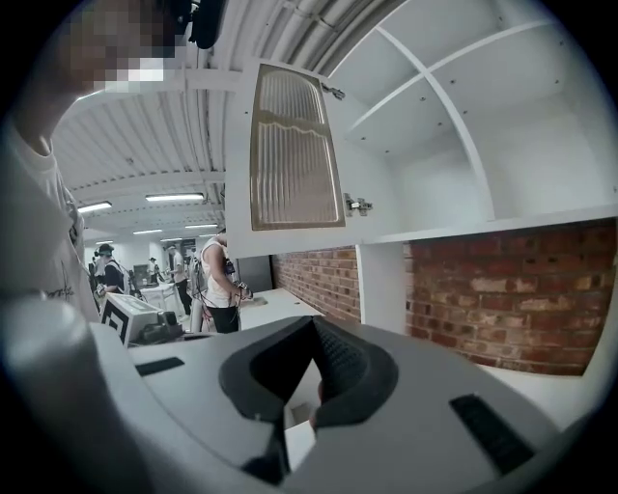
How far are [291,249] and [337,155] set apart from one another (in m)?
0.280

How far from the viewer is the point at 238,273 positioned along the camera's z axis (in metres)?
2.074

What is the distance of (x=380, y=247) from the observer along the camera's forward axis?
0.414 meters

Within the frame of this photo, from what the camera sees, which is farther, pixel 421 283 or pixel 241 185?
pixel 421 283

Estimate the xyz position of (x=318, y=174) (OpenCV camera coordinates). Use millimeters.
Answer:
(15, -167, 325)

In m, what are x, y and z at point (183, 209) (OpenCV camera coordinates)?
(-3.378, -0.933, 3.094)

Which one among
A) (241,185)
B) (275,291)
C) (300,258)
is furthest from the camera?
(275,291)

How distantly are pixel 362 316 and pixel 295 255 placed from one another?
1.186m

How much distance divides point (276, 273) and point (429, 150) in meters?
2.219

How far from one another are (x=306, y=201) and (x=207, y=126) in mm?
2224

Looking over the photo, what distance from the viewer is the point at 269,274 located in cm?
228.9

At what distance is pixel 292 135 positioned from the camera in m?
0.301

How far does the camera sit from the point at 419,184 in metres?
0.403

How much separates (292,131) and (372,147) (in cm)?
27.8

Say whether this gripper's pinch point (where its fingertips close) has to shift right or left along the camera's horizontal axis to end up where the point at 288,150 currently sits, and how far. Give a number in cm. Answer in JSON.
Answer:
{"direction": "left", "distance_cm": 4.6}

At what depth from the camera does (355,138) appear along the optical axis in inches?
14.79

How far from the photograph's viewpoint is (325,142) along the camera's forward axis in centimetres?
34.1

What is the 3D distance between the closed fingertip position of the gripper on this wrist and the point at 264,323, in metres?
1.131

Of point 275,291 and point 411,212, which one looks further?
point 275,291

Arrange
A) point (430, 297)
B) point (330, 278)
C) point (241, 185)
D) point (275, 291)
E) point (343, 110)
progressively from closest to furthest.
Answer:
point (241, 185) → point (343, 110) → point (430, 297) → point (330, 278) → point (275, 291)

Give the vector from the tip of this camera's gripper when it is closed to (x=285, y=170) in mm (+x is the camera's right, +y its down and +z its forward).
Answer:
(-49, -213, 183)

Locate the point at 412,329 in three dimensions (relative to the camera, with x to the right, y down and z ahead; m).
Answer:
(0.442, 0.371, 0.513)

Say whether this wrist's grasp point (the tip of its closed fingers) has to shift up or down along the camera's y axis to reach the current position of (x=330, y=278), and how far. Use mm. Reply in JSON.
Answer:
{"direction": "down", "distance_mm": 184}

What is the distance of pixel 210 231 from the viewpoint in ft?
11.393

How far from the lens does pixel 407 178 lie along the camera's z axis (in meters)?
0.436

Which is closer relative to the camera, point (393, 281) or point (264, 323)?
point (393, 281)

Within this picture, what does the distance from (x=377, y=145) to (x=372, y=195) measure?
18.8 cm
